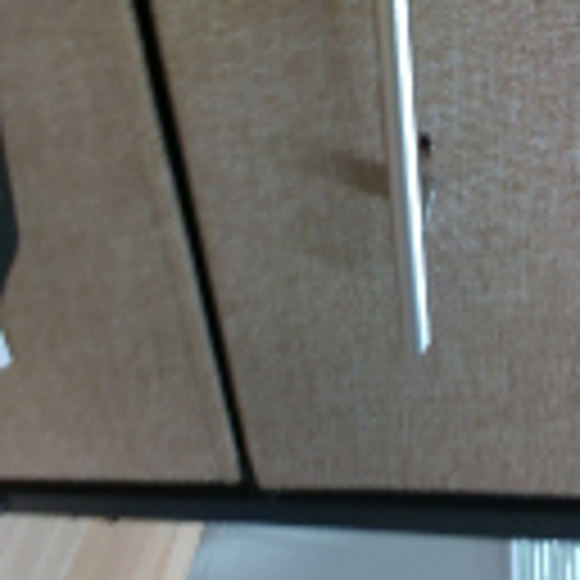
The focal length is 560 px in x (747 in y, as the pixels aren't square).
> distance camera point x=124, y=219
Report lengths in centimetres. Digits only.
26.5
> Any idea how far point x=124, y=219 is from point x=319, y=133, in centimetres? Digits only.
10.2
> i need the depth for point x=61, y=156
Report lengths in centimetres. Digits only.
25.9
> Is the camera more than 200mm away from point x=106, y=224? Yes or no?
yes
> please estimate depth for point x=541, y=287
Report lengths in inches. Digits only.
9.0
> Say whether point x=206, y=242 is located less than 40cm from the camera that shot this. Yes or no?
yes
